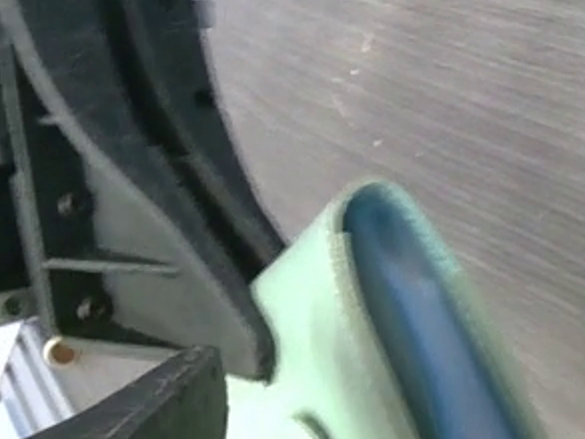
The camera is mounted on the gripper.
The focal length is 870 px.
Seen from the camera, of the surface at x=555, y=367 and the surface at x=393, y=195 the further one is the surface at x=555, y=367.
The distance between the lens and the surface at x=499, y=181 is 15.0 in.
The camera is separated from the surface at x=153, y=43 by 9.9 in.
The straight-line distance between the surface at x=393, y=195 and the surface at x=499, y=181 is 8.7 in.
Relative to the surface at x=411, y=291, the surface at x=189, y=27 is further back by 3.6 in.
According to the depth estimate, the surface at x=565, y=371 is 12.8 in from the camera.
